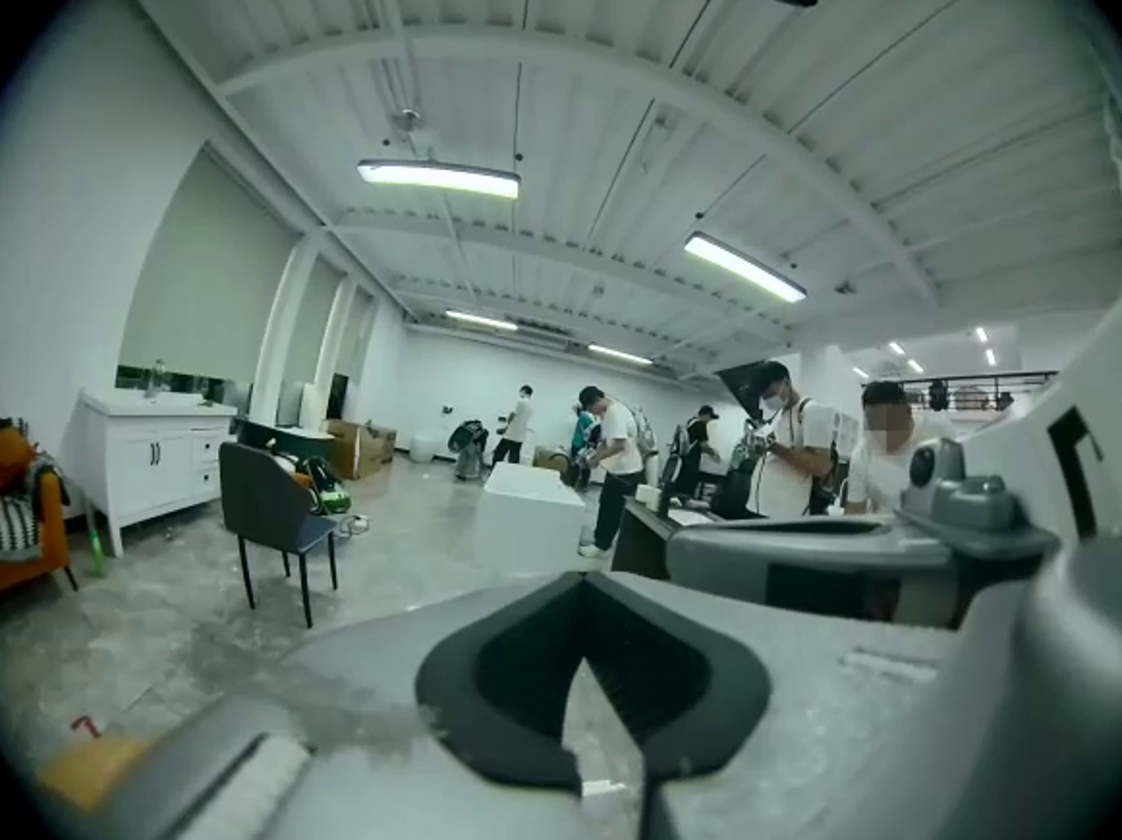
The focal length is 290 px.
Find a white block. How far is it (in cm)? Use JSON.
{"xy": [526, 514], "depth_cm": 195.8}
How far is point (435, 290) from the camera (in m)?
3.96
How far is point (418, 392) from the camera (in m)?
4.82
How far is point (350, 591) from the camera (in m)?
1.22
